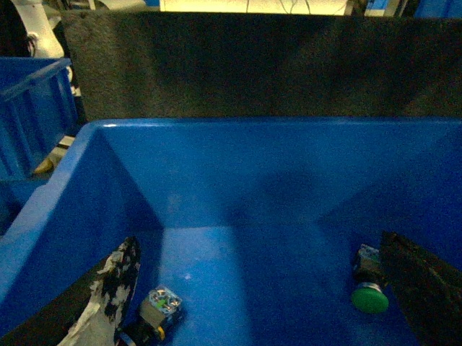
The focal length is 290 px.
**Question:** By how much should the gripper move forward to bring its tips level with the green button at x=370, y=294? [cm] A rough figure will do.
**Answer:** I'd say 13 cm.

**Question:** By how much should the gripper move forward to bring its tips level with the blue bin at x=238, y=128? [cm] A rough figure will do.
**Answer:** I'd say 24 cm.

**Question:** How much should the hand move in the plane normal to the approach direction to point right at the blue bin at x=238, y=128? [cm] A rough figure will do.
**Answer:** Shift 1 cm to the left and 5 cm down.

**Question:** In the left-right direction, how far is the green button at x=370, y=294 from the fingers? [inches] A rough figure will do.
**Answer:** 5 in to the right.

